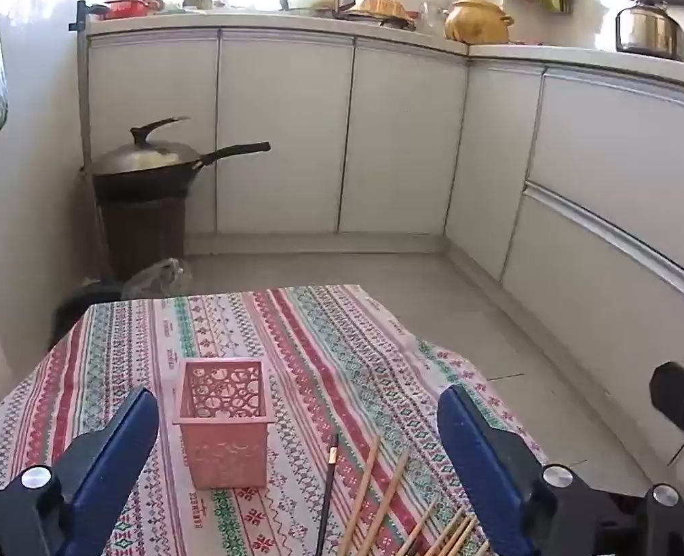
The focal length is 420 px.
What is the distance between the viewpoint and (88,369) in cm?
44.6

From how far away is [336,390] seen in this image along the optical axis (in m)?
0.48

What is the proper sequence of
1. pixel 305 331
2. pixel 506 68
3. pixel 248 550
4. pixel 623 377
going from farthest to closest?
pixel 506 68 > pixel 623 377 > pixel 305 331 > pixel 248 550

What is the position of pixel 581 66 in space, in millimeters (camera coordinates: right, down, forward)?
(576, -492, 778)

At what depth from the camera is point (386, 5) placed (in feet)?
4.16

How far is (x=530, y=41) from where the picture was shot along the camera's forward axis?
56.28 inches

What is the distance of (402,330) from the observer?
59.8cm

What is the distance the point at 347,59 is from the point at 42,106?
2.850 ft

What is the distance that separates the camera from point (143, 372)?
45.6 centimetres

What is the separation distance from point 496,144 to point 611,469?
0.94 metres

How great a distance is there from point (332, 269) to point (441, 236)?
1.480 feet

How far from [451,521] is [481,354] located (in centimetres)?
75.8

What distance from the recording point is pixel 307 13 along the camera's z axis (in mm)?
1397

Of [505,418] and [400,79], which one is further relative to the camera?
[400,79]

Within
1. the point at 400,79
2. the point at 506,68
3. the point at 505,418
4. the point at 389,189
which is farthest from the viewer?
the point at 389,189

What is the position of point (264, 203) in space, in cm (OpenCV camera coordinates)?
(-24.5, -24.0, 131.5)

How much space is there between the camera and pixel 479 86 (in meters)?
1.21

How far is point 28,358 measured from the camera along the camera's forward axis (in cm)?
68.3

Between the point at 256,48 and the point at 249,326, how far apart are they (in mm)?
903

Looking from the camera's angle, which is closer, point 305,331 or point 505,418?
point 505,418

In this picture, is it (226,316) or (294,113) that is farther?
(294,113)

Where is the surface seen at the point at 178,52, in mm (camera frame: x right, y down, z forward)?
(-459, -659, 1020)

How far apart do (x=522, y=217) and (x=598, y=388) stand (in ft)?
1.66
